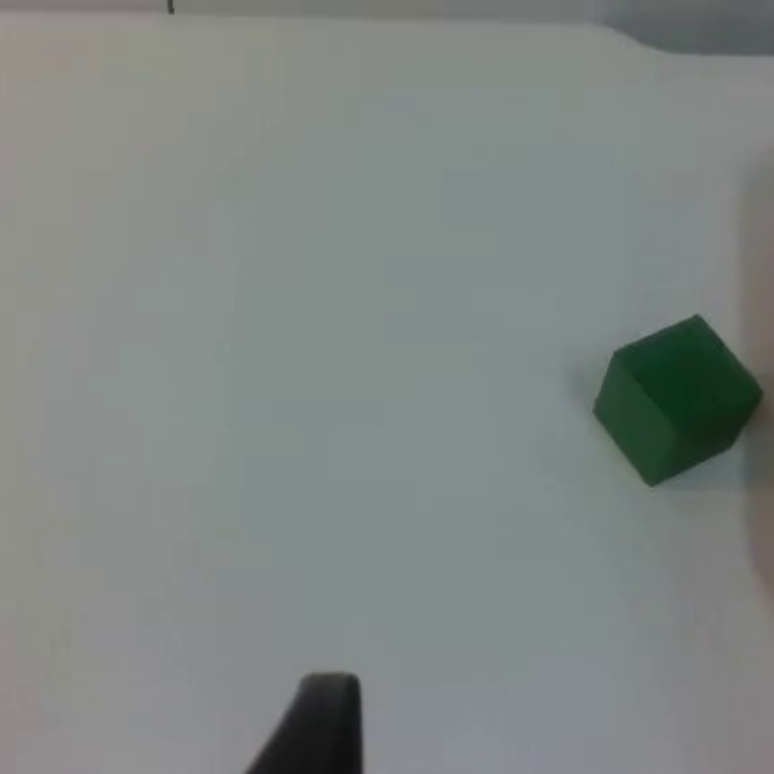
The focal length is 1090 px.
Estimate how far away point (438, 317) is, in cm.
56.1
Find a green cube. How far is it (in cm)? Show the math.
Position in the image: (677, 401)
Endpoints: (616, 440), (732, 354)
Size in pixels = sqrt((732 - 616)^2 + (440 - 354)^2) = 144 px
True size ≈ 6.5 cm
Distance from the camera = focal length * true size / size in pixels = 1090 * 6.5 / 144 = 49.2 cm
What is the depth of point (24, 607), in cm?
46.6
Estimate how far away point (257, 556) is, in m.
0.484
